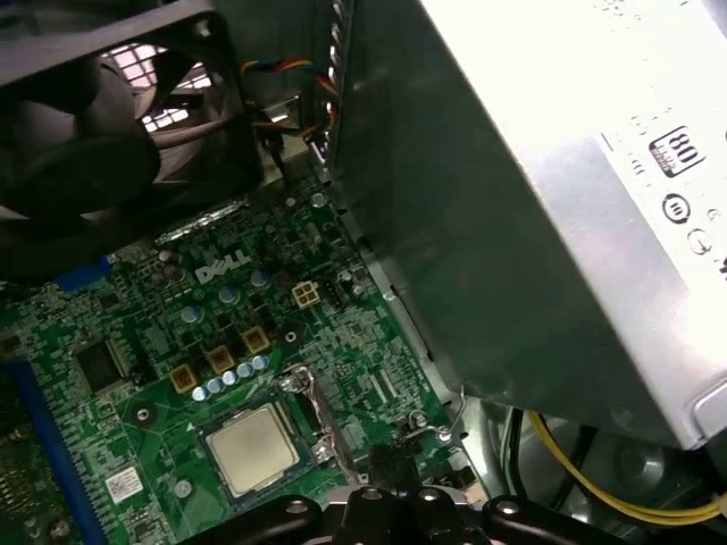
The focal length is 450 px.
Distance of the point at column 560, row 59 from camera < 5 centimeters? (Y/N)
N
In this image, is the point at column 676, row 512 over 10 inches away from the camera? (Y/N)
N
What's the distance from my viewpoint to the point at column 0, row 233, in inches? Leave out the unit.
5.4
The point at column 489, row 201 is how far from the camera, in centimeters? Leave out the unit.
10.9
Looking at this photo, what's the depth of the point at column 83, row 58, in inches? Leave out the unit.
3.3
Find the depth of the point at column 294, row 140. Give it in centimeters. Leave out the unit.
20.5
